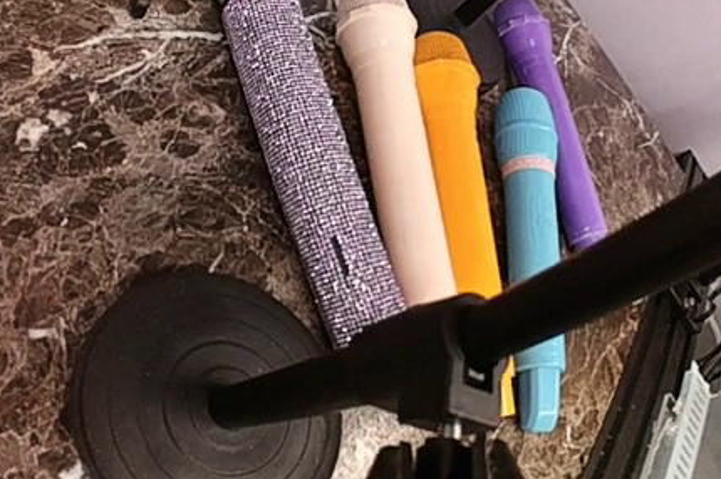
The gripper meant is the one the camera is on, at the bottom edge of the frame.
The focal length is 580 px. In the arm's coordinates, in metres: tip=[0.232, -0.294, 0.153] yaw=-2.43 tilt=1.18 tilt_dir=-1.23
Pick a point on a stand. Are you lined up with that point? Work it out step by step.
Stand: at (441, 7)
Spot straight below the gripper: (202, 477)
Offset right in the picture ≈ 0.111 m
Offset up in the picture ≈ 0.324 m
Picture right, in the arm's axes = (cos(yaw), sin(yaw)) = (cos(-2.43), sin(-2.43)) = (-0.757, -0.653)
Picture up, in the arm's axes = (-sin(yaw), cos(yaw)) = (0.653, -0.757)
Move = offset right × picture right + offset up × picture up = 0.111 × (-0.757, -0.653) + 0.324 × (0.653, -0.757) = (0.128, -0.318) m
Target = tip + move = (0.232, -0.294) + (0.128, -0.318) = (0.360, -0.612) m
Length of the move = √(0.128² + (-0.318)²) = 0.343 m
Lined up (within 0.02 m)? 0.343 ≥ 0.02, so no
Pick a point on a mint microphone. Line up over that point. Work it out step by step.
Mint microphone: at (523, 141)
Spot straight below the gripper: (202, 477)
Offset right in the picture ≈ 0.173 m
Offset up in the picture ≈ 0.224 m
Picture right, in the arm's axes = (cos(yaw), sin(yaw)) = (cos(-2.43), sin(-2.43)) = (-0.757, -0.653)
Picture up, in the arm's axes = (-sin(yaw), cos(yaw)) = (0.653, -0.757)
Move = offset right × picture right + offset up × picture up = 0.173 × (-0.757, -0.653) + 0.224 × (0.653, -0.757) = (0.015, -0.283) m
Target = tip + move = (0.232, -0.294) + (0.015, -0.283) = (0.247, -0.577) m
Length of the move = √(0.015² + (-0.283)²) = 0.283 m
Lined up to begin with (within 0.02 m)? 0.283 ≥ 0.02, so no
